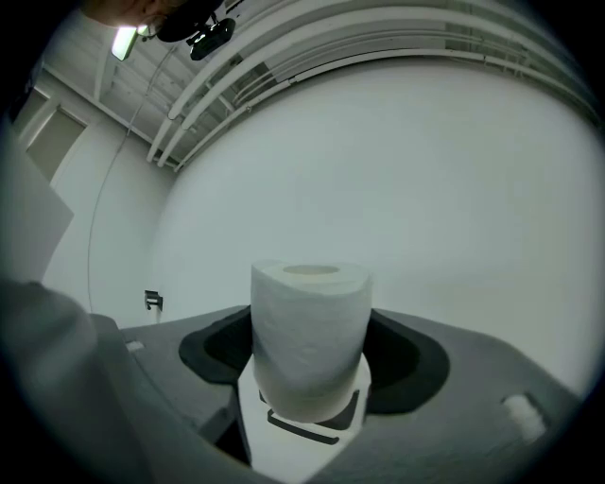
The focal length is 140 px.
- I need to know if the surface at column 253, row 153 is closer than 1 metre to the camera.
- Yes.
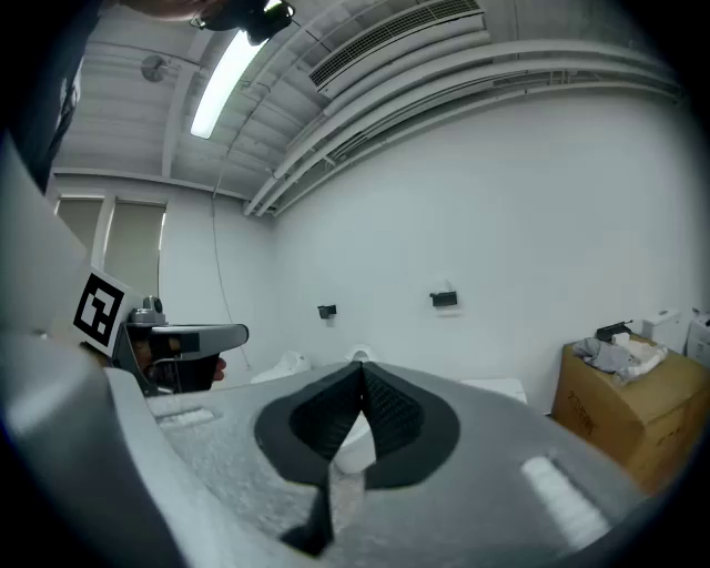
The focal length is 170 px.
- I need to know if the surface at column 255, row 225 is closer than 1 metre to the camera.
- No.
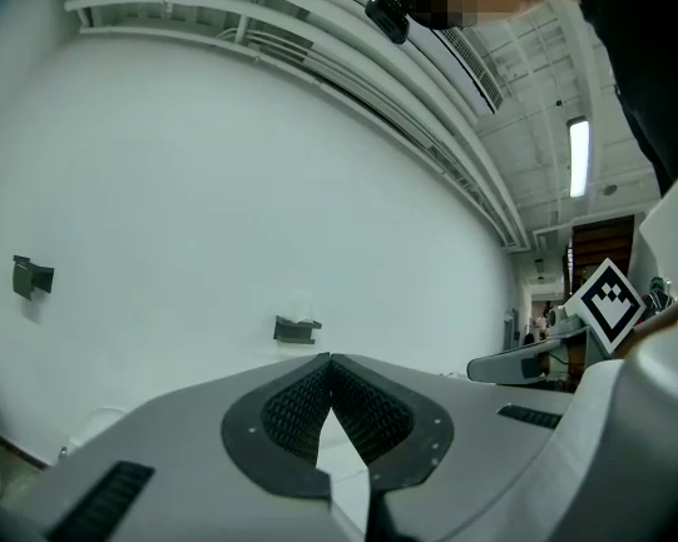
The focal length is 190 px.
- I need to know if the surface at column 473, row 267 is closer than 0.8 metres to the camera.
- No.
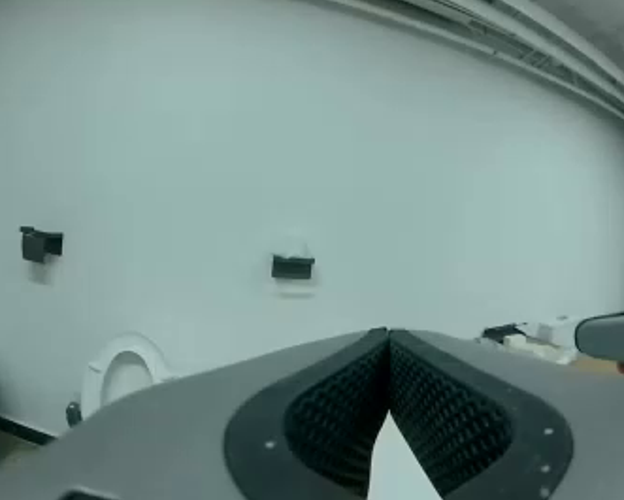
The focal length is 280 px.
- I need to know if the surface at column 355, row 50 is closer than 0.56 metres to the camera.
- No.
